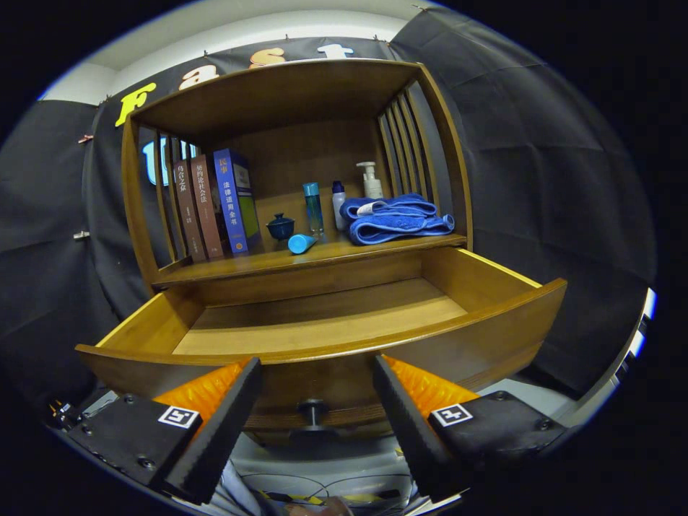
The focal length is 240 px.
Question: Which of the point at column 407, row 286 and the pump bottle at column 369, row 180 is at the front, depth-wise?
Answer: the point at column 407, row 286

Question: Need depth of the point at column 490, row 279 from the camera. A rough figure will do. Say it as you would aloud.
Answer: twenty-seven centimetres

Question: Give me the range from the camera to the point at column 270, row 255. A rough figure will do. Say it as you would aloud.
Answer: forty-two centimetres

